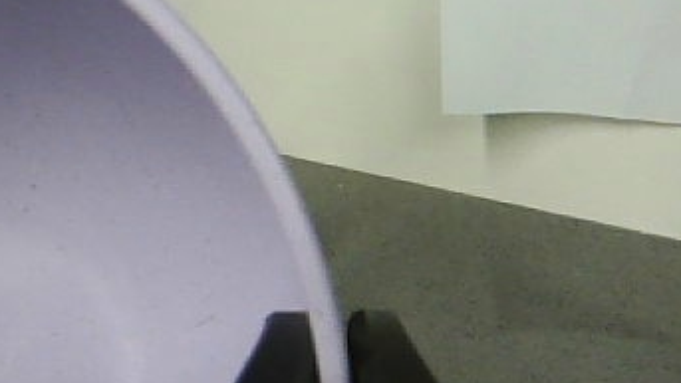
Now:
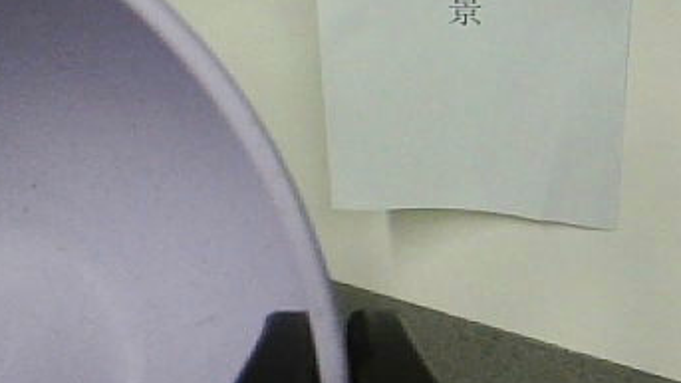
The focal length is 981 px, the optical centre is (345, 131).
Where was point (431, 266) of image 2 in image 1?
[523, 167]
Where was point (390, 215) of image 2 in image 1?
[488, 120]
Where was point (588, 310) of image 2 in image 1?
[663, 196]
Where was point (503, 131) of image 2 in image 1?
[594, 42]
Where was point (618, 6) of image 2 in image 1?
out of view
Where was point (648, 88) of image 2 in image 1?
out of view
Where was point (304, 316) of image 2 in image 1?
on the gripper
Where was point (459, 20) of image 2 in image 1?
out of view
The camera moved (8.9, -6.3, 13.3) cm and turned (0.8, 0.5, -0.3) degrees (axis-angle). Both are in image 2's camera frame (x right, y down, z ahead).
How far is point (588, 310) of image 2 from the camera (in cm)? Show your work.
In image 1: (663, 196)
Lens distortion: small
Corrected for the turn = (663, 196) rotated by (-0.8, -0.5, 0.3) degrees = (654, 211)
Disparity in y = 211 - 310 = -99 px
Pixels from centre = 211 - 131 = 80 px
Depth = (focal length * move down - pixels from centre * move ahead) / disparity = (981 * (-6.3) - 80 * 13.3) / (-99) = (-6180.3 - 1064) / (-99) = -7244.3 / (-99) = 73.2 cm
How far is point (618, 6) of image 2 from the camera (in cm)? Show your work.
In image 1: out of view, so can't triangulate
Depth ≈ 61.7 cm
